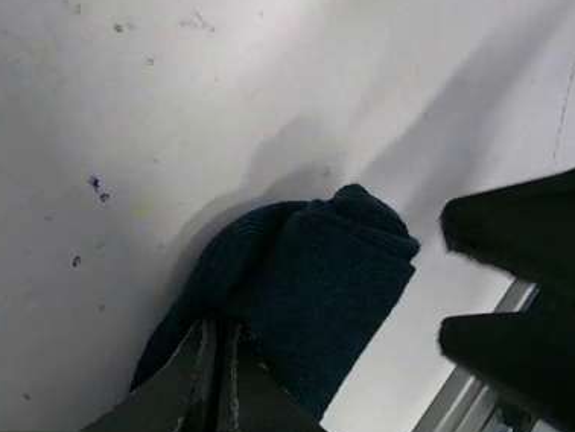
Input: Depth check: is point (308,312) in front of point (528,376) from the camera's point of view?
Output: yes
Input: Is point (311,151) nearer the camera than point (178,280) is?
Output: no
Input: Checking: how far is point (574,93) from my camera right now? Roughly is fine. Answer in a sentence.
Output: I'd say 31 centimeters.
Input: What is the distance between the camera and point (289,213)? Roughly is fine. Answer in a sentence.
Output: I'd estimate 15 centimeters.
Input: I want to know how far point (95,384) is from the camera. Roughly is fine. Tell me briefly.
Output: About 13 centimeters.
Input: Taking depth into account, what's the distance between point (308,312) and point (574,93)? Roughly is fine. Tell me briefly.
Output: approx 23 centimeters
